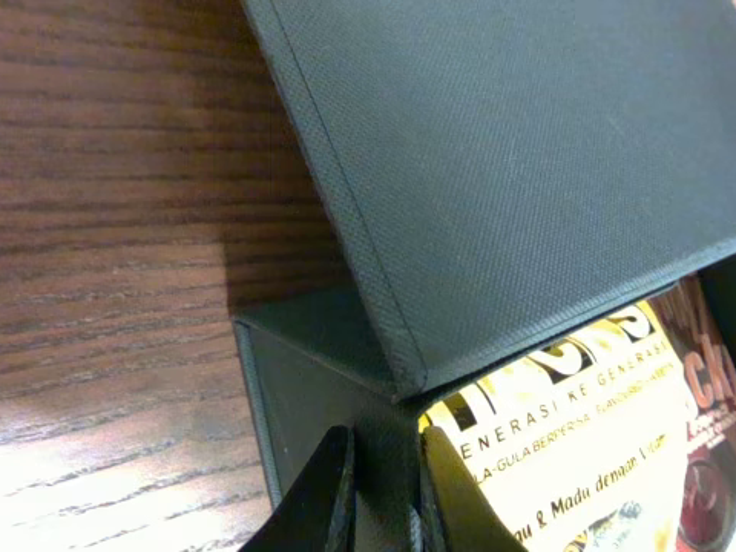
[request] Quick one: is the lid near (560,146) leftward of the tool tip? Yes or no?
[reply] No.
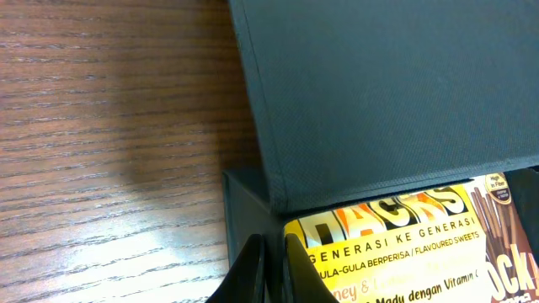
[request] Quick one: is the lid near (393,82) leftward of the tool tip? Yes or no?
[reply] No.
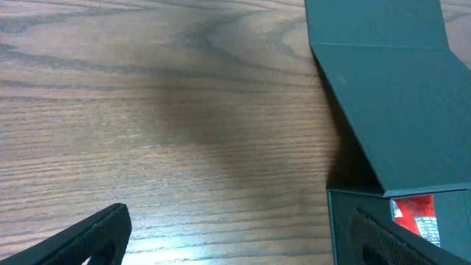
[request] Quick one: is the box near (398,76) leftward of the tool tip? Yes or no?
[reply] No.
